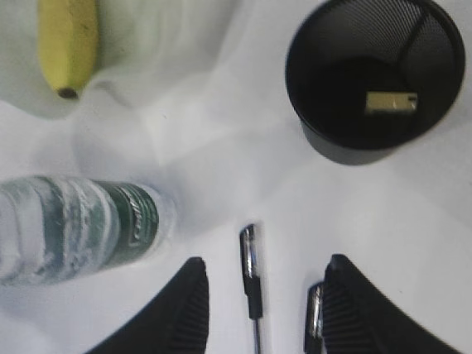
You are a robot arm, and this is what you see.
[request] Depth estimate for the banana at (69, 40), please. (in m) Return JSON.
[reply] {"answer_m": 0.29}
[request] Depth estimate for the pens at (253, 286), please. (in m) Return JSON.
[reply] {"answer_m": 0.29}
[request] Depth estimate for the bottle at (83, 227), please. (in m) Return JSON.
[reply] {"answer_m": 0.21}
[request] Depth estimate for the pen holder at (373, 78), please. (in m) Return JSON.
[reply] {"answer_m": 0.28}
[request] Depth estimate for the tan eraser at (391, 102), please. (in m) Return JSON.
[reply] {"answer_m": 0.27}
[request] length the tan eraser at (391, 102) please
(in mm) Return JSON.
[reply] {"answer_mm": 31}
